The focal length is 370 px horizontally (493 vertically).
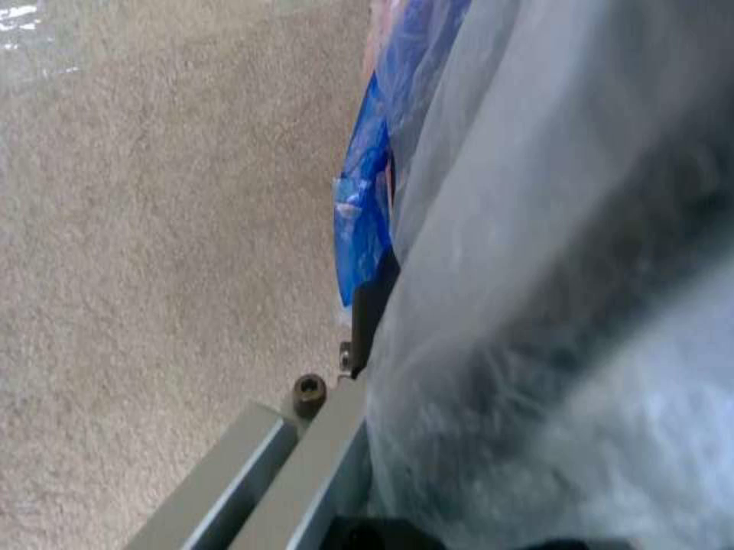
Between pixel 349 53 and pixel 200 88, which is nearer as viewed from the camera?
pixel 200 88

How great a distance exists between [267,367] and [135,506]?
123 millimetres

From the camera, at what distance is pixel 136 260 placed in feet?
0.882

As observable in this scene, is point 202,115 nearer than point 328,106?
Yes

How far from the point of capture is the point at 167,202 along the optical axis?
0.896ft

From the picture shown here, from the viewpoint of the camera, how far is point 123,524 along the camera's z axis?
10.95 inches

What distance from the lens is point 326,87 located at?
30.7 cm

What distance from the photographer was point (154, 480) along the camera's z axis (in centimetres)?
28.4

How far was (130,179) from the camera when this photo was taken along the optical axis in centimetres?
26.4

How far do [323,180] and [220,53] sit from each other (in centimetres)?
10.5

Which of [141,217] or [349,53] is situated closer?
[141,217]

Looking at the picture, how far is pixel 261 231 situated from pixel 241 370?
0.086 metres

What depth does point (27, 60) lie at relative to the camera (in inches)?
9.47

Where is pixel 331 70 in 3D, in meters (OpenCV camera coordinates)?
(-0.029, -0.127, 0.308)

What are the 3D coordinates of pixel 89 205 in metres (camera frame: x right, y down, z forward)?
(-0.193, -0.037, 0.257)

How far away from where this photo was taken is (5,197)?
0.792ft

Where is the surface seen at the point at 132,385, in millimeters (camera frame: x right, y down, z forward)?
(-173, 61, 274)

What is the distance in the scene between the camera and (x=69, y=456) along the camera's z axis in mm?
264

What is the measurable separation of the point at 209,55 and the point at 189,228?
0.098 metres

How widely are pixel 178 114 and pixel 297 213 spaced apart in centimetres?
10.2

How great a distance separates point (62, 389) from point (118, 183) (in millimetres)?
116
